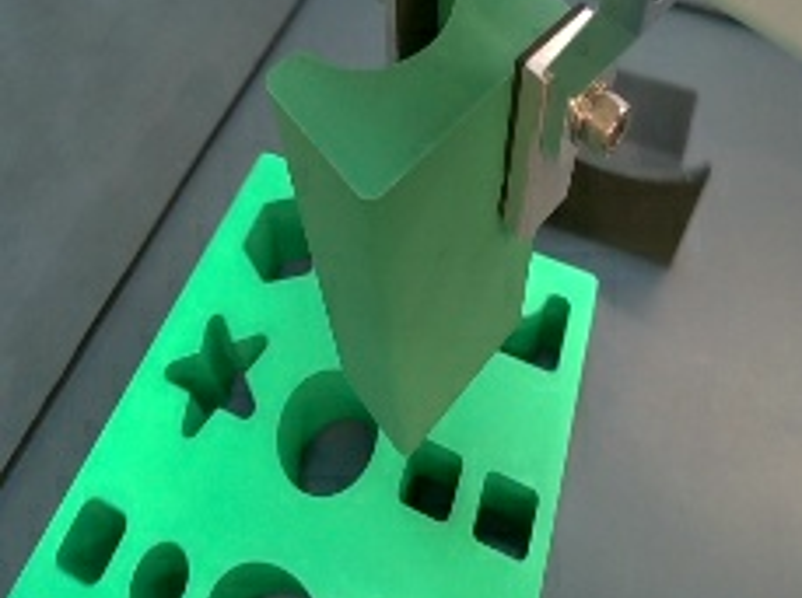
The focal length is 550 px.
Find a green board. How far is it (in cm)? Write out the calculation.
Position in the image: (194, 505)
Edge pixels: (122, 395), (549, 554)
Span in the image = √((549 − 122)² + (554 − 395)²) = 456 px
Real span ≈ 23.0 cm
Depth = focal length × real span / span in the image = 550 × 23.0 / 456 = 27.7 cm
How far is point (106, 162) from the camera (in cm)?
36.8
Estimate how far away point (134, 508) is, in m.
0.267
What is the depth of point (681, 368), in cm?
35.2
